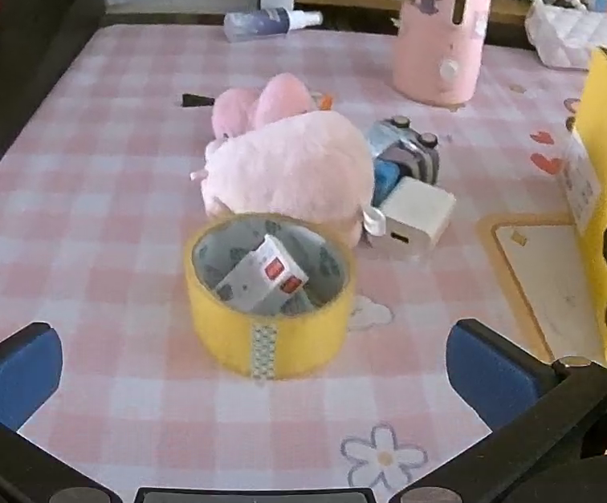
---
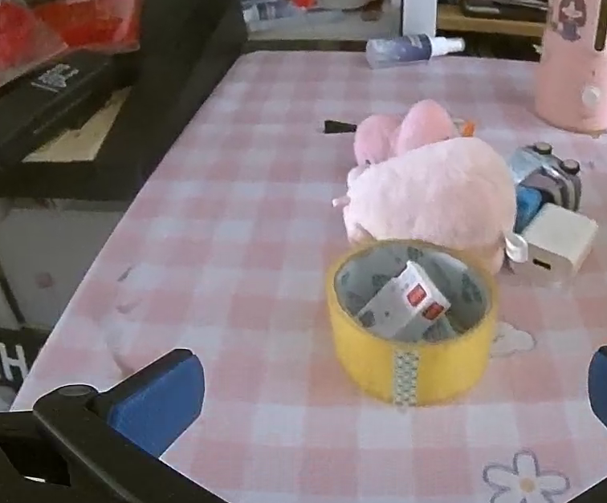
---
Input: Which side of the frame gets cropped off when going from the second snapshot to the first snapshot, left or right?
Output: Left
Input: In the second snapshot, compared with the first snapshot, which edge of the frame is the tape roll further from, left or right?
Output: Left
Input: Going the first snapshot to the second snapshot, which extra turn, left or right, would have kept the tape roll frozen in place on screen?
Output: Right
